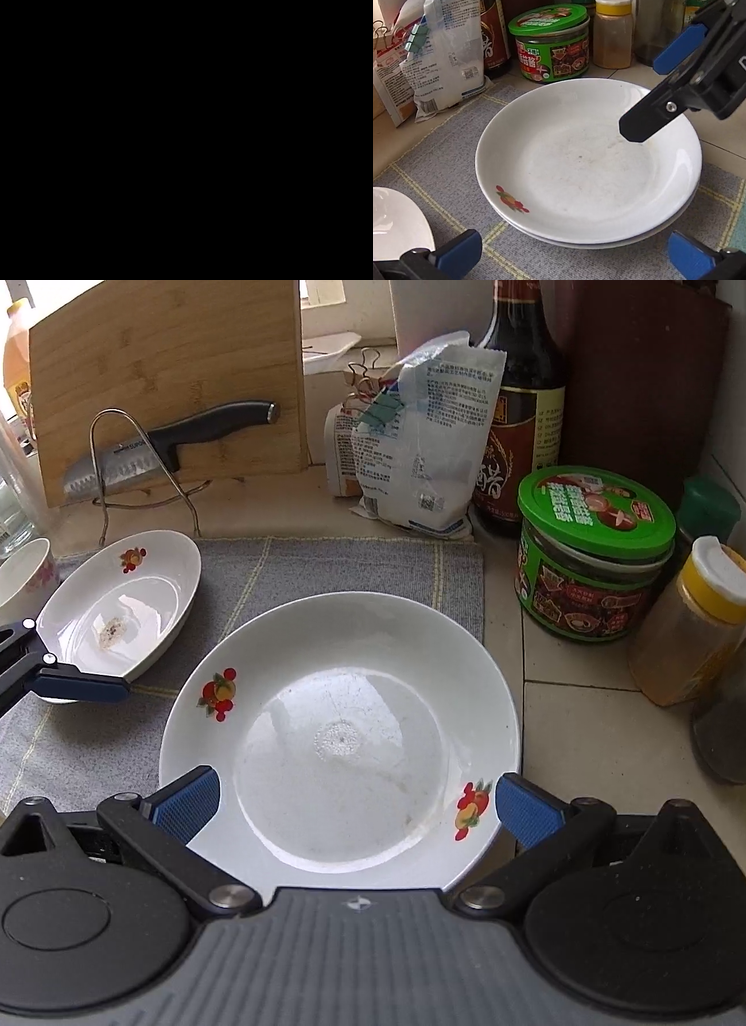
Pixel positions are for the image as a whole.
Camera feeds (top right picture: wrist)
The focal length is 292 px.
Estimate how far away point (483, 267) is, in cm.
19.5
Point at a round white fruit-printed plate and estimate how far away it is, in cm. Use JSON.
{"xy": [587, 163], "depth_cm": 25.6}
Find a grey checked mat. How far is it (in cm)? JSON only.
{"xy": [454, 151], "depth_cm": 28.3}
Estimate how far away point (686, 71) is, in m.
0.114
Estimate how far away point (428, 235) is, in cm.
17.8
